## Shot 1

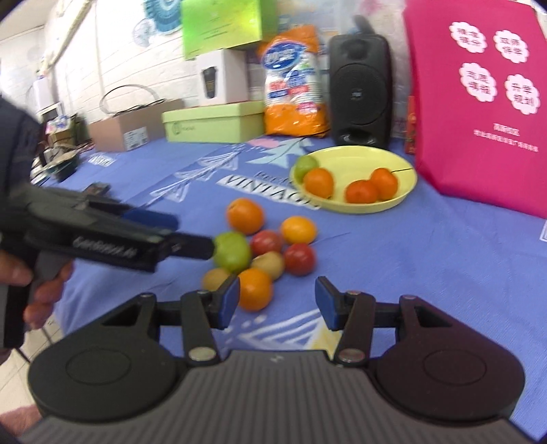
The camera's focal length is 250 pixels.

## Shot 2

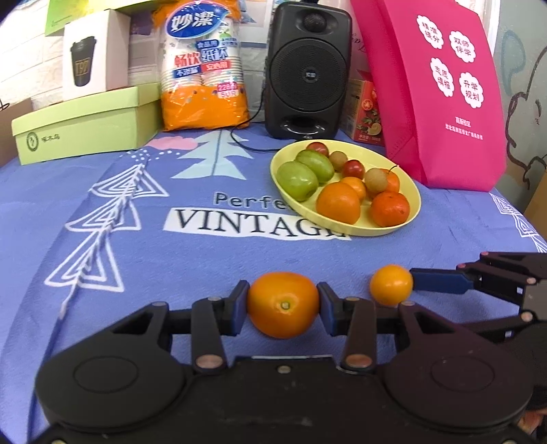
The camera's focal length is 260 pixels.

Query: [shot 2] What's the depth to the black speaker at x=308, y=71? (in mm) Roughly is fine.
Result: Roughly 326 millimeters.
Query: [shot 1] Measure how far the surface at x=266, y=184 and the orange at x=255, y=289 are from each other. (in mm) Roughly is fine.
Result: It's about 229 millimeters.
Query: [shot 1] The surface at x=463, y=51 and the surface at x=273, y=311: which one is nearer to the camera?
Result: The surface at x=273, y=311 is in front.
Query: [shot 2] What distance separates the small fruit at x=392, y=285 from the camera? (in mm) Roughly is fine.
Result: Its depth is about 165 millimeters.
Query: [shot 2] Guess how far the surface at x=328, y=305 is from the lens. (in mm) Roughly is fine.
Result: Its depth is about 116 millimeters.
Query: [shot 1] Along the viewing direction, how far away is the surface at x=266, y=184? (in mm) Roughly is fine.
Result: 384 millimeters, roughly.
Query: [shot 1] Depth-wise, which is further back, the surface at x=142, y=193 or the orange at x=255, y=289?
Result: The surface at x=142, y=193 sits farther back.
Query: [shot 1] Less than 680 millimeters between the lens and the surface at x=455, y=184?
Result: Yes
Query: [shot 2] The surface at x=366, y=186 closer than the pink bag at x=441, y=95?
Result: Yes
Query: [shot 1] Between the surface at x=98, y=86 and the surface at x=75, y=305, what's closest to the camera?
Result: the surface at x=75, y=305
